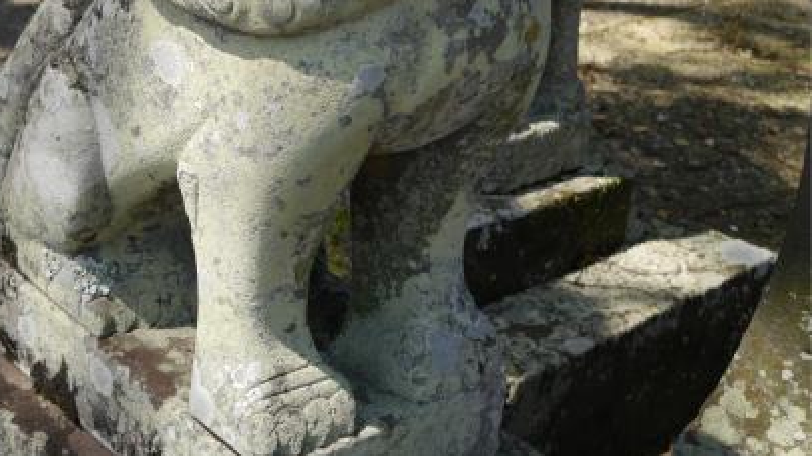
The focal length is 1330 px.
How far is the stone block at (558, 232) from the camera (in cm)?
210.6
